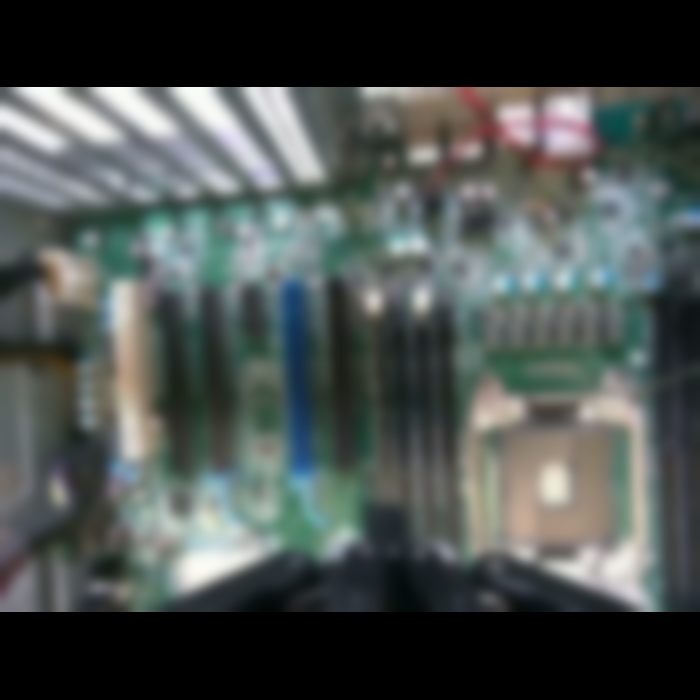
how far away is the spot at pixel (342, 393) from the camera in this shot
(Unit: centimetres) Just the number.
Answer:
20.3
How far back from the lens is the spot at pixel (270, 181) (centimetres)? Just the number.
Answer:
19.5
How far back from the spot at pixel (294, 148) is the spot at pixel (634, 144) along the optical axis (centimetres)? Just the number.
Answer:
2.7
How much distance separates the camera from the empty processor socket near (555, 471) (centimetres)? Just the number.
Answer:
19.6
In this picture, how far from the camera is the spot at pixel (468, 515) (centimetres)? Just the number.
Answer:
20.1
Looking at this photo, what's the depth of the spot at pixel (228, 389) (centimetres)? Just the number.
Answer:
21.4
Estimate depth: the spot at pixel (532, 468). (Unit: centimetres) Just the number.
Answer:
19.7
